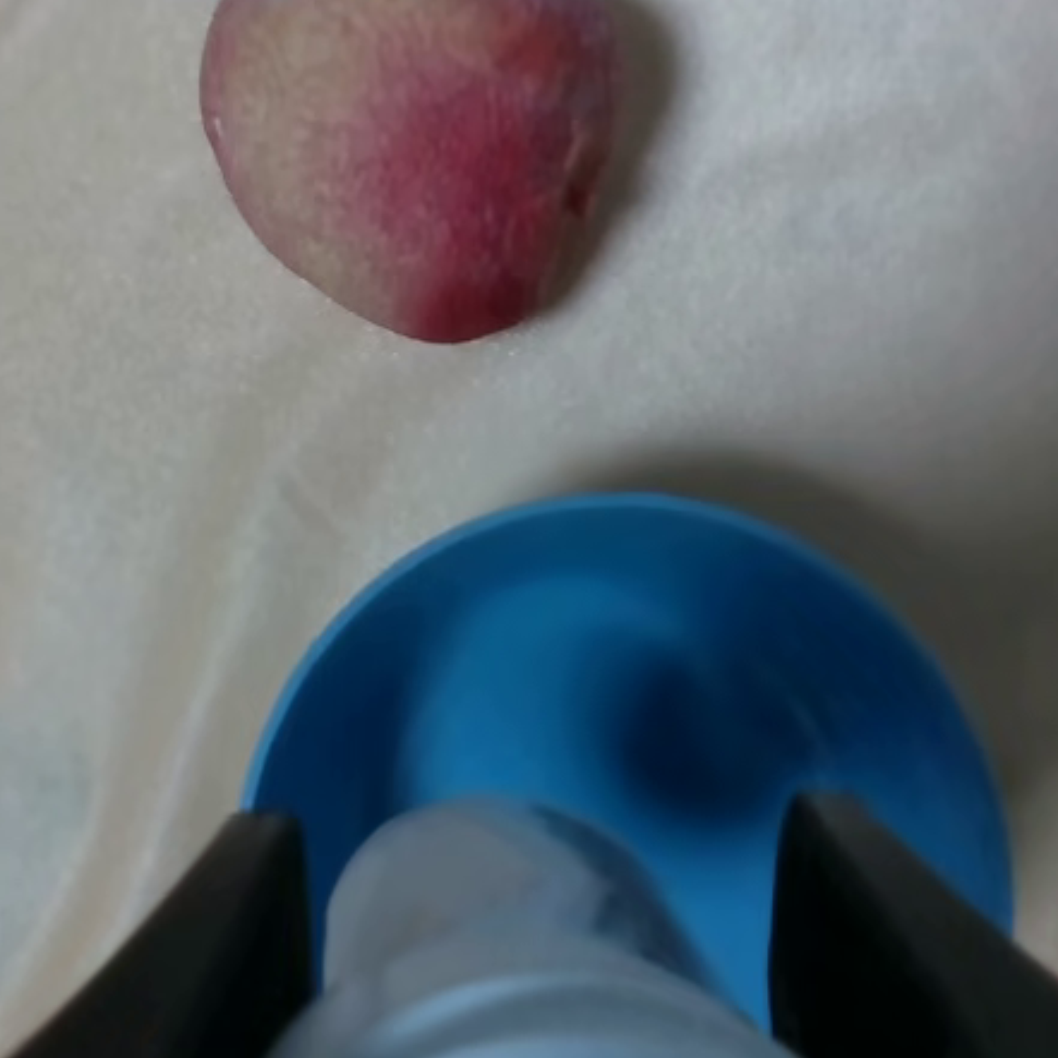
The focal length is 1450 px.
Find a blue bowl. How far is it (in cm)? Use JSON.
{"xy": [639, 663], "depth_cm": 25.8}
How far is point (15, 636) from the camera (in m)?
0.27
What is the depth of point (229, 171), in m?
0.23
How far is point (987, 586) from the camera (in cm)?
26.4
